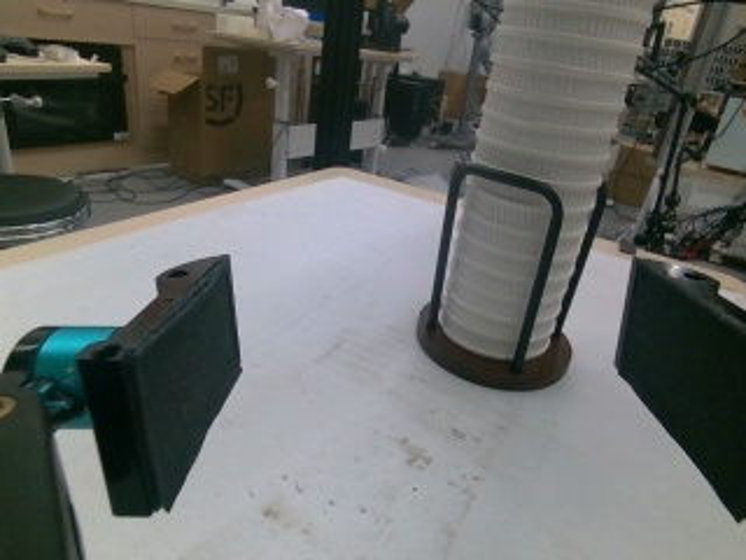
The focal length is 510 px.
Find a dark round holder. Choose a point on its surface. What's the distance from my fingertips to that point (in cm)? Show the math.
Where the fingertips would meet: at (425, 312), depth ≈ 11.4 cm
Dark round holder: at (518, 374), depth ≈ 31.2 cm
Forward = object depth - fingertip depth = 31.2 - 11.4 = 19.8 cm
Right of the fingertips ≈ 7.4 cm
Down from the fingertips ≈ 5.1 cm
Total distance = √(forward² + right² + down²) = √(19.8² + 7.4² + 5.1²) = 21.7 cm
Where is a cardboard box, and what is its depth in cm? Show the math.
Position in the image: (220, 110)
Opposite edges: (213, 47), (213, 176)
Size in pixels = 176 - 47 = 129 px
True size ≈ 59.7 cm
Depth = focal length × true size / size in pixels = 510 × 59.7 / 129 = 236.0 cm
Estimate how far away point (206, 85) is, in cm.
236.0
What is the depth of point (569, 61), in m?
0.25
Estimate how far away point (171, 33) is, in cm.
259.9
